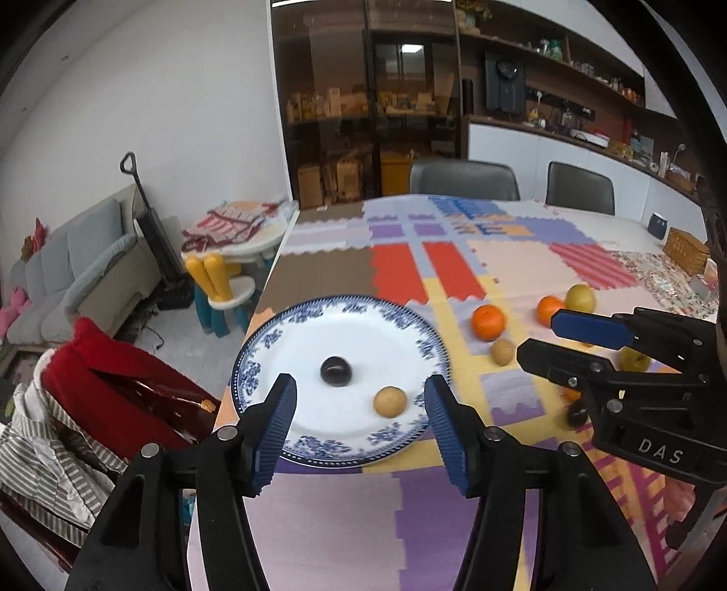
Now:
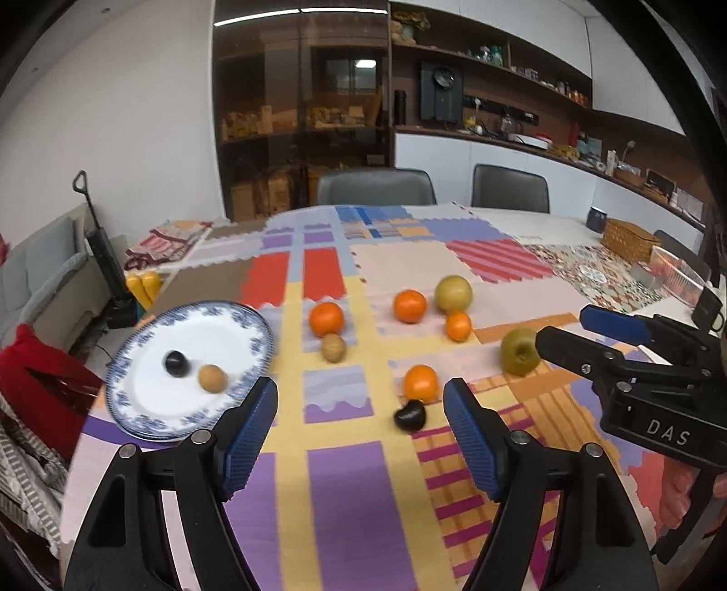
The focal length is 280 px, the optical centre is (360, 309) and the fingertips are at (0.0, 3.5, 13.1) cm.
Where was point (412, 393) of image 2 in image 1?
[572, 393]
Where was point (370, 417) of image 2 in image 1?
[543, 416]
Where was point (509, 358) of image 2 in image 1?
[630, 364]
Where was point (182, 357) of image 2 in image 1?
[344, 362]
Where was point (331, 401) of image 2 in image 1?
[512, 404]
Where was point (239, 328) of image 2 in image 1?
[393, 328]
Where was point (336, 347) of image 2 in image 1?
[509, 350]
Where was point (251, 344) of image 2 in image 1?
[418, 347]
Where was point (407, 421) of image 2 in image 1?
[576, 418]
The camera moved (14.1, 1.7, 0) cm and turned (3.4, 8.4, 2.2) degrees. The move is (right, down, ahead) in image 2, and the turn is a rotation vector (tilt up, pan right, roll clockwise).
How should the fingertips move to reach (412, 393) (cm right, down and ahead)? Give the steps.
In image 1: (572, 393)
Lens distortion: too large to triangulate
Depth ≈ 22.6 cm
Right of the camera ≈ 4.4 cm
Down from the camera ≈ 7.1 cm
From the fingertips = (right, down, depth) − fingertips = (4.4, 7.1, 22.6) − (0.0, 3.5, 13.1) = (4.4, 3.6, 9.5) cm
Would closing now pinch that exact spot? no
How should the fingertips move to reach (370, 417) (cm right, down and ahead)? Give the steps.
In image 1: (543, 416)
Lens distortion: too large to triangulate
Depth ≈ 22.9 cm
Right of the camera ≈ 0.9 cm
Down from the camera ≈ 9.3 cm
From the fingertips = (right, down, depth) − fingertips = (0.9, 9.3, 22.9) − (0.0, 3.5, 13.1) = (0.9, 5.8, 9.8) cm
Would closing now pinch that exact spot? no
